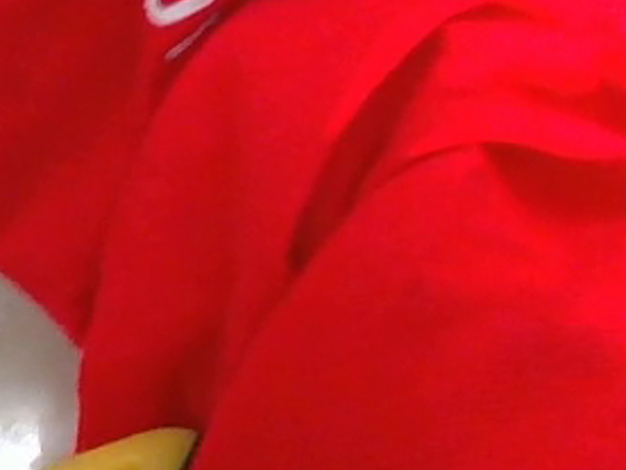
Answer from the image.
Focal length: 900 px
Comparing how far pixel <141, 382> and pixel <484, 364> are from the camera, the nearer is pixel <484, 364>.
The straight-line distance between pixel <146, 294> and pixel <484, 364> is 45mm.
From pixel <543, 89> to pixel <286, 64> it is 36mm.
From the lens, pixel <286, 64> is about 99mm away.
Along the camera's viewing axis, pixel <17, 355> is 133mm out.
From where the picture was taken, pixel <370, 262> is about 81mm away.
Between pixel <370, 262> and pixel <17, 355>, the distance is 73mm.
